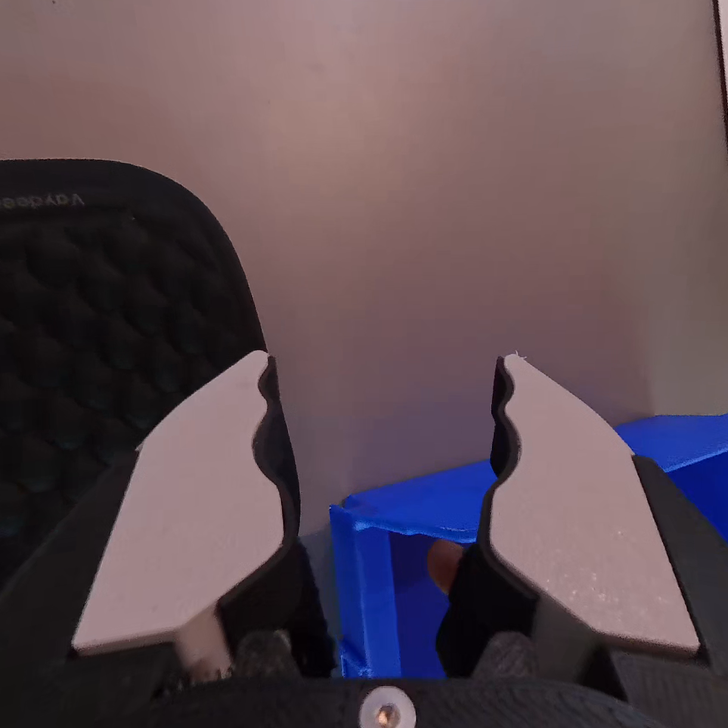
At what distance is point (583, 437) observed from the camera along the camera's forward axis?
9.3cm

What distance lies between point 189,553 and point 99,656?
0.053ft

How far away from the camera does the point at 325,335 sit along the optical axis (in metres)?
0.234

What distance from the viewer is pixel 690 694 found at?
0.052 meters

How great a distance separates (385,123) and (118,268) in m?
0.150

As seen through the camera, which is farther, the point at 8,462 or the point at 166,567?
the point at 8,462

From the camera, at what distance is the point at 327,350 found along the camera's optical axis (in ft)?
0.767

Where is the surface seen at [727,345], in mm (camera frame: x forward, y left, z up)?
(402, -316, 15)

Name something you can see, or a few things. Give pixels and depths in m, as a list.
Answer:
- table [370,124]: 0.245 m

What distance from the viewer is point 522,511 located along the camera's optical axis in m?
0.077

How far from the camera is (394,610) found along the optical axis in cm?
19.4

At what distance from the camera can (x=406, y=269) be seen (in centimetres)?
25.5

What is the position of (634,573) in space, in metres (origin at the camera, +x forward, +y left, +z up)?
(0.066, -0.039, -0.031)

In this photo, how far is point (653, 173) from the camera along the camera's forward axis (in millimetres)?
353

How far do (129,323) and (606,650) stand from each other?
0.570ft

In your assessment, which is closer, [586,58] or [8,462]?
[8,462]
